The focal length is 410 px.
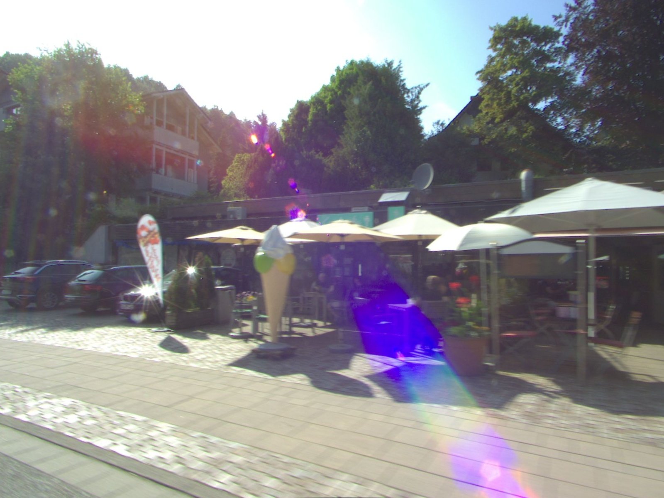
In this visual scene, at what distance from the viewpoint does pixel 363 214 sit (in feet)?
42.2

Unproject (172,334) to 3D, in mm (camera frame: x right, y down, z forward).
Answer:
(-3326, 1730, 8586)

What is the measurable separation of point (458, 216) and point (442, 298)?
5.24 meters

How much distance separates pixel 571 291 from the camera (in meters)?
11.0

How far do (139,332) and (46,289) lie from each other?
6.59 metres

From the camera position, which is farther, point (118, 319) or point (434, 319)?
point (118, 319)

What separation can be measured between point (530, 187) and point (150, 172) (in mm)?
24773

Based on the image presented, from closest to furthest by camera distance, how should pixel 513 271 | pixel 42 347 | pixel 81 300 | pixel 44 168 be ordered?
1. pixel 513 271
2. pixel 42 347
3. pixel 81 300
4. pixel 44 168

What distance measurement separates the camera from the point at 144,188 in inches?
1142

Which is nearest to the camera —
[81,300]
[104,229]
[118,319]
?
[118,319]

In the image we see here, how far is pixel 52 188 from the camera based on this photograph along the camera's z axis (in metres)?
22.5

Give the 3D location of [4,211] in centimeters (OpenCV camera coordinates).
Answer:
(-1627, -180, 2073)

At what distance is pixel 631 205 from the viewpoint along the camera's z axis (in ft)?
19.7

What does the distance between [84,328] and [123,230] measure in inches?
384

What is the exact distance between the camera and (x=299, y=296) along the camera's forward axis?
11060mm

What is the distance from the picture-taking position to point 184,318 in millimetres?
9566

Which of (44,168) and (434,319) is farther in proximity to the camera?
(44,168)

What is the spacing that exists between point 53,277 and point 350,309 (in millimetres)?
10010

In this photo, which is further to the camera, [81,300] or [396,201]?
[396,201]

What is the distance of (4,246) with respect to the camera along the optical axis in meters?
20.9

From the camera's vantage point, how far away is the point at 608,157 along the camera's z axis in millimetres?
29487

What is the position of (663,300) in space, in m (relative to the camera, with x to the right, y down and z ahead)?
(8.88, 1.33, 10.66)

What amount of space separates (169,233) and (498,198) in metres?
12.8
